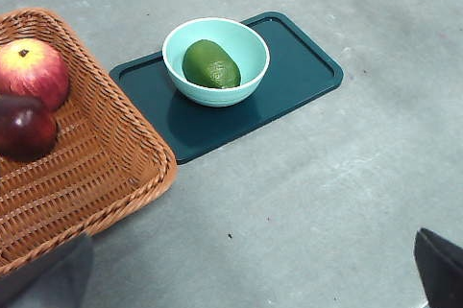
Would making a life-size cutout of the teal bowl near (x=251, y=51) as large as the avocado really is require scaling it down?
Yes.
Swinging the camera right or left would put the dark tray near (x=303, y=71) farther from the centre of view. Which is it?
Left.
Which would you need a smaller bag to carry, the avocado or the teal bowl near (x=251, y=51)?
The avocado.
